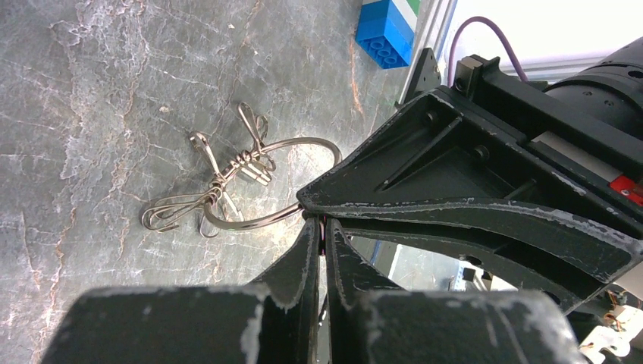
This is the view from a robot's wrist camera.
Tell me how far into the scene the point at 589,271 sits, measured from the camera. ~11.3 centimetres
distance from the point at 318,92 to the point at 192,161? ~13.3 centimetres
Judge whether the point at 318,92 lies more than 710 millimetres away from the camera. no
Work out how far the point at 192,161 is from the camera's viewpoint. ~20.1 centimetres
